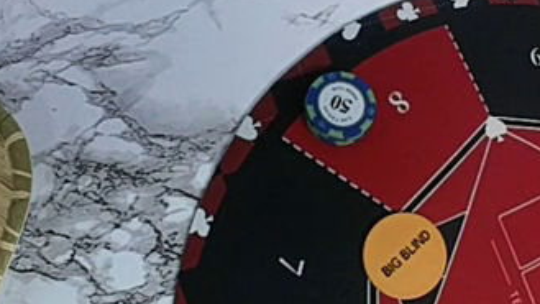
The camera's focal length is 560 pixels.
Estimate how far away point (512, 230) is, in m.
0.318
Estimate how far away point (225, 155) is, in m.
0.306
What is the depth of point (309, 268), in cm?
29.2
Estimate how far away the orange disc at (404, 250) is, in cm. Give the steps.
Physical size ≈ 4.7 cm
Endpoints: (404, 214), (404, 298)
Apparent size = 298 - 214 = 84 px
Depth = focal length × physical size / apparent size = 560 × 4.7 / 84 = 31.3 cm
